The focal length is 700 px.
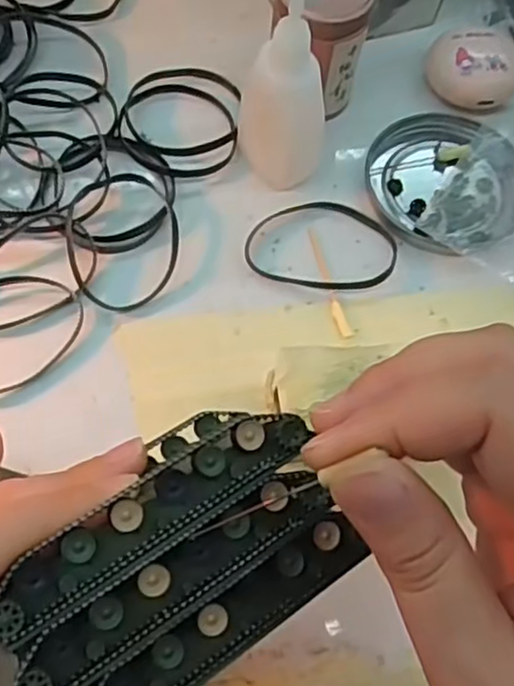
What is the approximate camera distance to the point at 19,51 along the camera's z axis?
1.198ft

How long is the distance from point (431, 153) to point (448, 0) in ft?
0.35

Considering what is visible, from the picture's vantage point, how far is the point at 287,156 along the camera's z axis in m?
0.33

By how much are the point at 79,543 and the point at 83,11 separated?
32.2cm

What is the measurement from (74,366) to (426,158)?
20.4 centimetres

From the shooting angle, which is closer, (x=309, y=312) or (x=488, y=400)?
(x=488, y=400)

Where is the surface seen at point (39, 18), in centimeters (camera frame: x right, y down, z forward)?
(-11.6, -17.4, 37.0)

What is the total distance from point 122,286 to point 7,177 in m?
0.09

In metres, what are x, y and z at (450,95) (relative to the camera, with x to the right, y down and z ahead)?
(0.100, -0.128, 0.364)

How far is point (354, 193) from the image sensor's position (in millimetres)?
344

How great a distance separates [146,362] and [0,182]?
0.410 ft

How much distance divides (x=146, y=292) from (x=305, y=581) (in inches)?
6.49

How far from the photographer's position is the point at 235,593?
0.593ft

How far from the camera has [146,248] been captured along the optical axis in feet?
1.06

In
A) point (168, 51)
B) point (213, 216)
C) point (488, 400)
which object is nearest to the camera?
point (488, 400)

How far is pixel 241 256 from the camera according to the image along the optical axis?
12.86 inches

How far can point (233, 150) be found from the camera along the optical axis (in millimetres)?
350

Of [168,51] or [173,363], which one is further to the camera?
[168,51]

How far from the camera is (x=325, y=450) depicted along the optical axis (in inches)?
6.21

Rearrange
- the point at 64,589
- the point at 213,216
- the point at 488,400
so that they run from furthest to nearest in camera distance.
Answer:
the point at 213,216, the point at 64,589, the point at 488,400

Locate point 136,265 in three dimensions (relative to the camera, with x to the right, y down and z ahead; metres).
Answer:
(-0.055, -0.035, 0.320)

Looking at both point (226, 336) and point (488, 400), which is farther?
point (226, 336)

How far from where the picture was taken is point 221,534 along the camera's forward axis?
181 mm
